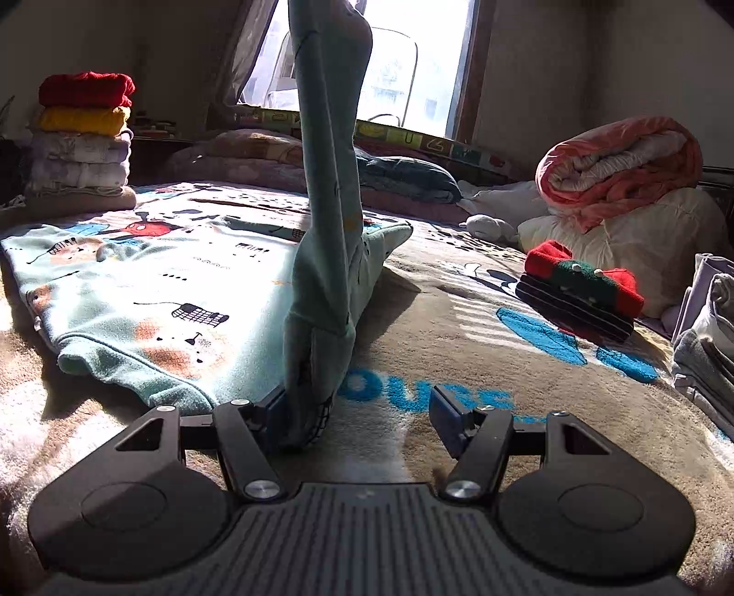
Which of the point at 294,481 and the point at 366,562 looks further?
the point at 294,481

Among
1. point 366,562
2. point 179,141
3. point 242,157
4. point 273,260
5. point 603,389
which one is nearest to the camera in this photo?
point 366,562

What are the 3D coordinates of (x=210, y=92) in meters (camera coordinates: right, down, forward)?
(-0.871, -1.242, 1.521)

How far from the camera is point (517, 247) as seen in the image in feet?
3.474

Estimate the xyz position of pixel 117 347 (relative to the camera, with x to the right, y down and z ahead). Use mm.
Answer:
(-130, 20, 146)

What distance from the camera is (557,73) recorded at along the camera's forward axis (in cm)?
137.8

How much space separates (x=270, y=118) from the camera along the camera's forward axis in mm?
1574

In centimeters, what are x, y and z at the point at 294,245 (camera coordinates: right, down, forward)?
(-8.8, -8.4, 42.9)

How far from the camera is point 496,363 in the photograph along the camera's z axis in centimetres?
23.7

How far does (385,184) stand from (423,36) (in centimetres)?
110.4

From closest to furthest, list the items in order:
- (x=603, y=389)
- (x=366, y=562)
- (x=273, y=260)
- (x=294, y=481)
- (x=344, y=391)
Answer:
(x=366, y=562)
(x=294, y=481)
(x=344, y=391)
(x=603, y=389)
(x=273, y=260)

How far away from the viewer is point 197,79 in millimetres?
1499

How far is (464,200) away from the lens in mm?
1298

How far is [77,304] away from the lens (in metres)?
0.167

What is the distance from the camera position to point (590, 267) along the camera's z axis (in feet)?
1.297

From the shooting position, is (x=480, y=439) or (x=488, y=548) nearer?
(x=488, y=548)

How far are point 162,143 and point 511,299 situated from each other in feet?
6.155

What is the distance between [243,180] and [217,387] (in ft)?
4.391

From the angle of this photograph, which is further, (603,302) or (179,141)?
(179,141)

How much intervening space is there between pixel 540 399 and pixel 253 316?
20.0 cm

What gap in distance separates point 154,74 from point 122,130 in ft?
5.924

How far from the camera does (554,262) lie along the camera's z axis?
41.4 centimetres

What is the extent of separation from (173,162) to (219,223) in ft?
4.283
